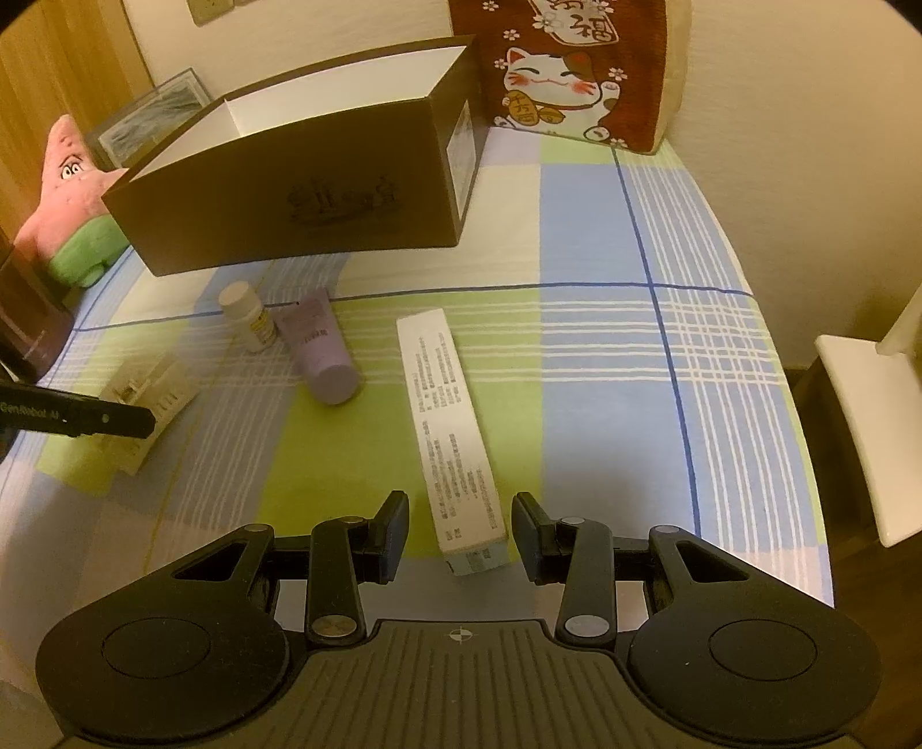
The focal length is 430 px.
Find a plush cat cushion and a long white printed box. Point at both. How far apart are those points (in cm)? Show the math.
Plush cat cushion: pixel (597, 71), depth ≈ 31.1 cm
Long white printed box: pixel (453, 453), depth ≈ 17.1 cm
Gap in the image plane ≈ 36.2 cm
Depth gap = 31.1 - 17.1 = 14.0 cm
Straight-line distance = √(gap in the image plane² + depth gap²) = √(36.2² + 14.0²) = 38.8 cm
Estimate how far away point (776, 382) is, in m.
0.209
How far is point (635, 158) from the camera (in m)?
0.357
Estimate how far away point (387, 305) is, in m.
0.284
